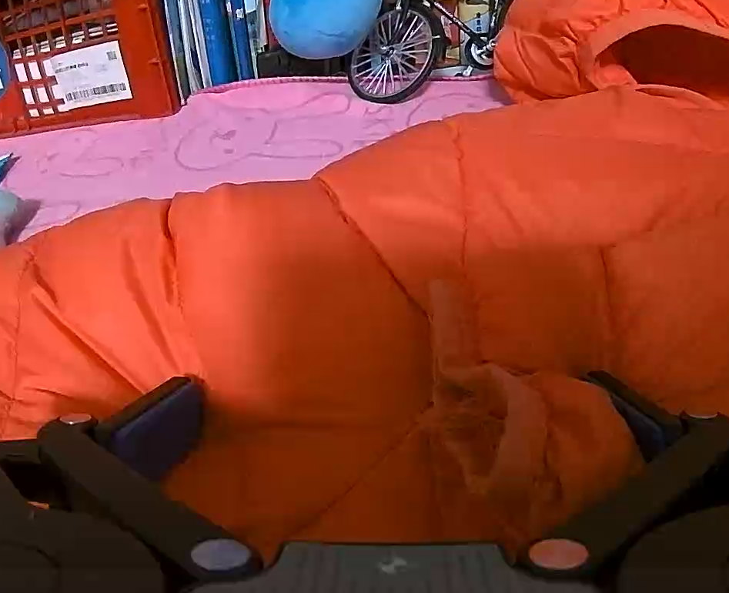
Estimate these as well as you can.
* **the surface at 411,409 range from camera:** 0.124 metres
* **the surface at 606,130 ↔ the surface at 183,514 distance:** 0.160 metres
* **camera-to-surface at 689,234 distance:** 0.140 metres
* **farther from lens, the surface at 183,514 or the surface at 606,130:** the surface at 606,130
* **nearer the camera, the surface at 162,459 or the surface at 108,510:** the surface at 108,510
